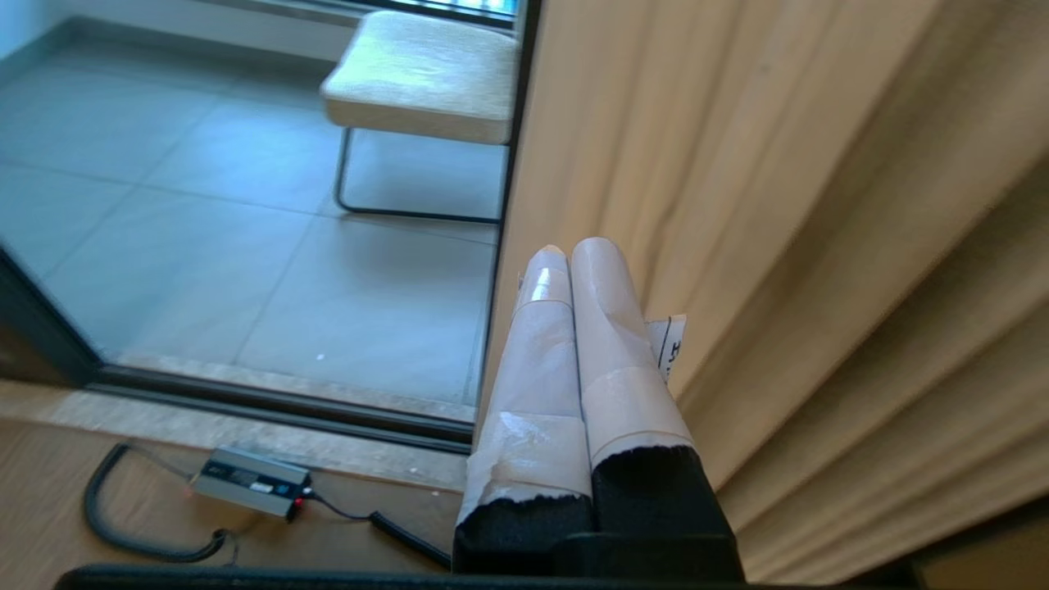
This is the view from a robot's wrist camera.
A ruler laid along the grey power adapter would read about 235 millimetres.
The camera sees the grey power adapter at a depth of 1124 millimetres.
